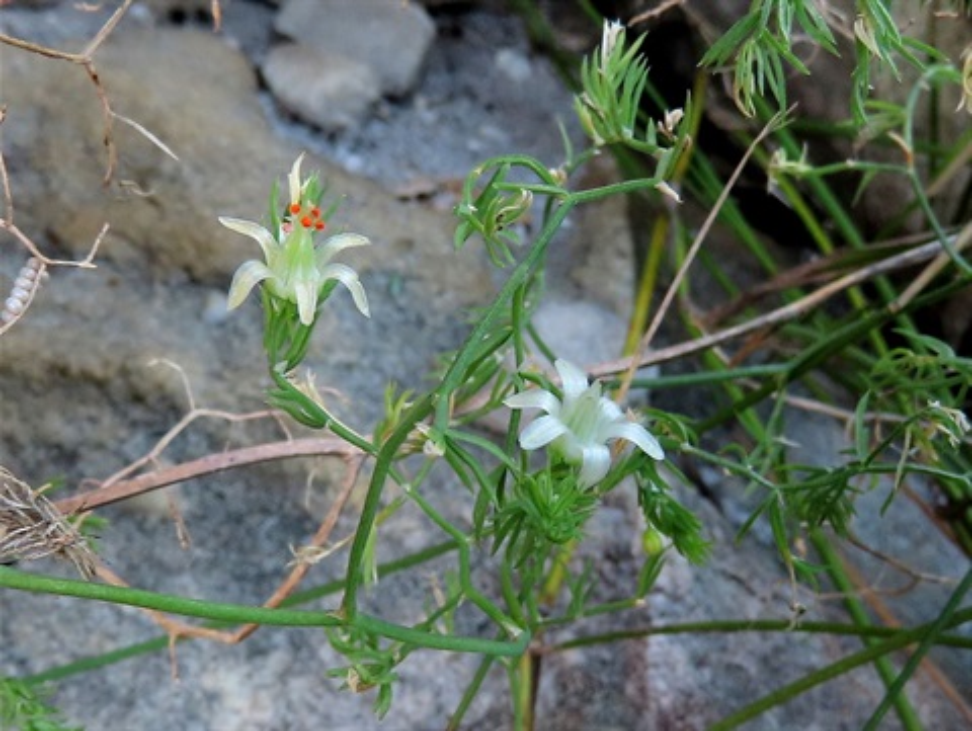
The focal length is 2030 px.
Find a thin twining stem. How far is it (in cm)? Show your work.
Location: (770, 318)
Opposite edges: (592, 375), (940, 250)
Apparent size = sqrt((940 - 592)**2 + (375 - 250)**2) = 370 px
True size ~ 7.0 cm
Depth = focal length * true size / apparent size = 2030 * 7.0 / 370 = 38.4 cm
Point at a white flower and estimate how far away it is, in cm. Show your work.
Location: (296, 256)
Opposite edges: (227, 217), (363, 314)
Apparent size = sqrt((363 - 227)**2 + (314 - 217)**2) = 167 px
True size ~ 2.3 cm
Depth = focal length * true size / apparent size = 2030 * 2.3 / 167 = 28.0 cm
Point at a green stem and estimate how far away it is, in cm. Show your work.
Location: (286, 602)
Opposite edges: (23, 679), (452, 549)
Apparent size = sqrt((452 - 23)**2 + (679 - 549)**2) = 448 px
True size ~ 7.7 cm
Depth = focal length * true size / apparent size = 2030 * 7.7 / 448 = 34.9 cm
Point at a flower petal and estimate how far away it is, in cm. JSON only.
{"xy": [535, 401], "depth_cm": 28.6}
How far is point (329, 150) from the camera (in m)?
0.494
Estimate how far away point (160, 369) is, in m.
0.409
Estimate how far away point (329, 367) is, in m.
0.429
